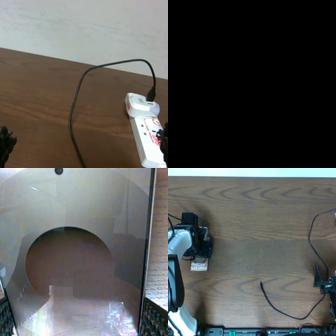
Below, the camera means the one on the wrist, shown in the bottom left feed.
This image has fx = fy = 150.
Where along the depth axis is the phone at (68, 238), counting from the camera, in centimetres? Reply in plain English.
The phone at (68, 238) lies at roughly 7.7 centimetres from the camera.
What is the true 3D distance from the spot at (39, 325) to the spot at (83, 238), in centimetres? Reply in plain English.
A straight line from the spot at (39, 325) to the spot at (83, 238) would be 6.2 centimetres long.
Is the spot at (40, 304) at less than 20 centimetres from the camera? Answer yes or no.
yes
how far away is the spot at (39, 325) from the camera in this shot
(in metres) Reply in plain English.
The spot at (39, 325) sits 0.094 metres from the camera.
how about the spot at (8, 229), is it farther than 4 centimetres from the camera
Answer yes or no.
yes
